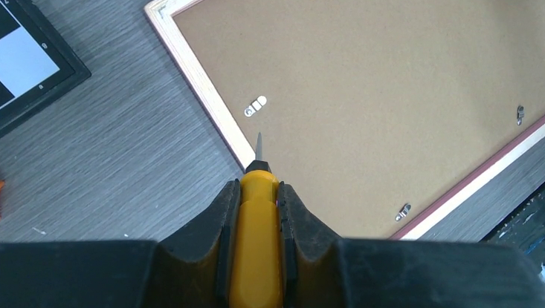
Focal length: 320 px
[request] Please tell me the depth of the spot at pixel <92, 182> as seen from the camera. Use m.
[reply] 0.265 metres
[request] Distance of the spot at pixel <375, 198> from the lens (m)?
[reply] 0.352 metres
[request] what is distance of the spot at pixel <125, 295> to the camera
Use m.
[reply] 0.030 metres
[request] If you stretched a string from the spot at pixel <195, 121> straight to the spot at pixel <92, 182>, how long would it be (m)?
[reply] 0.100 metres
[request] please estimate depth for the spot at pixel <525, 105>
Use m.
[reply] 0.406 metres
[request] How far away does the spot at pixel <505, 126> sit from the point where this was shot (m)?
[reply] 0.399 metres
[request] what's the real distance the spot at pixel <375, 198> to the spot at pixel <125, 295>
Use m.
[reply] 0.347 metres
